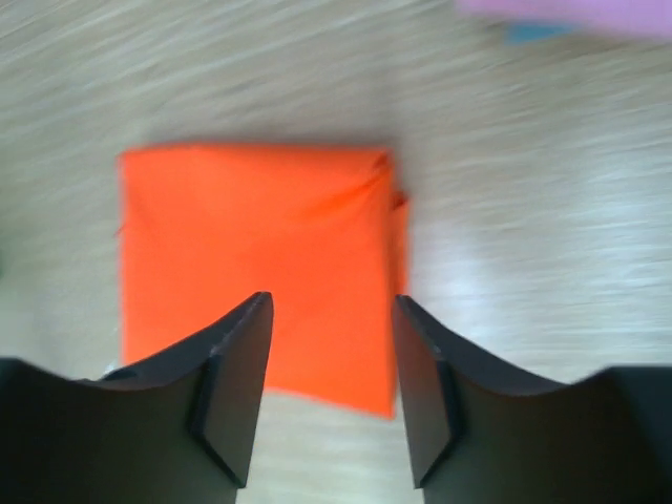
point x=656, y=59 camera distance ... 225 millimetres.
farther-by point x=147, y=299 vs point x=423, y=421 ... 244 millimetres.
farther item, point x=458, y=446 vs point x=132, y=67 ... Point x=132, y=67.
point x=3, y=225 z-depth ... 432 millimetres.
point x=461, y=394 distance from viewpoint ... 66 millimetres.
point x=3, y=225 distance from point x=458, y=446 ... 526 millimetres.
